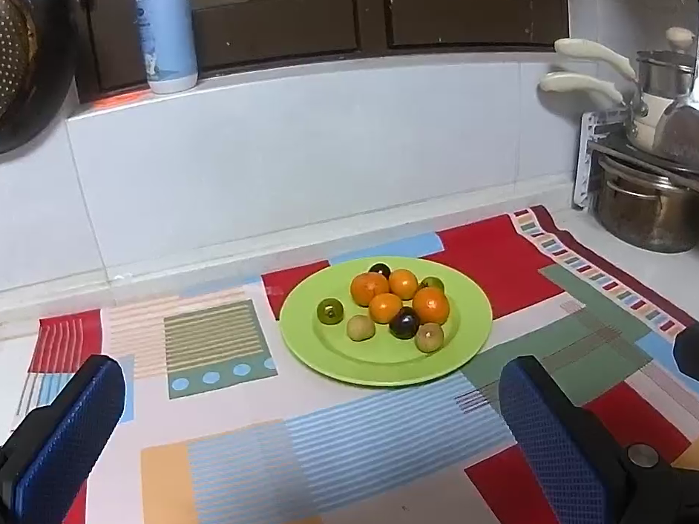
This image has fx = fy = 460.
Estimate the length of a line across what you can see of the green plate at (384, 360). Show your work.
Physical size ≈ 21.6 cm
Edge pixels: (279, 321), (491, 321)
Apparent size = 491 - 279 = 212 px
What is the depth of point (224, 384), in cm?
40.8
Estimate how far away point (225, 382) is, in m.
0.41
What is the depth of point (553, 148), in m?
0.64
